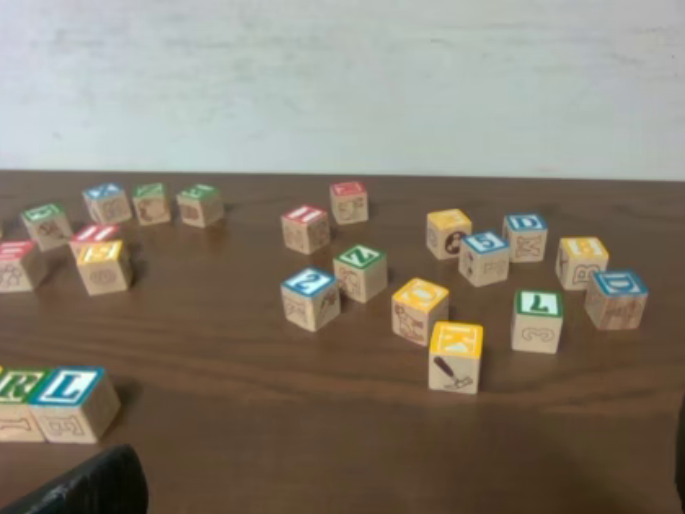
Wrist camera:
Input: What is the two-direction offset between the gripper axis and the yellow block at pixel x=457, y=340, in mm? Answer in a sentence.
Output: In the tool frame, pointing the fingers straight at the yellow block at pixel x=457, y=340 calls for a shift of 33 millimeters to the right and 87 millimeters down.
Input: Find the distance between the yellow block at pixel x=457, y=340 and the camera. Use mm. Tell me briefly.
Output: 317 millimeters or so.
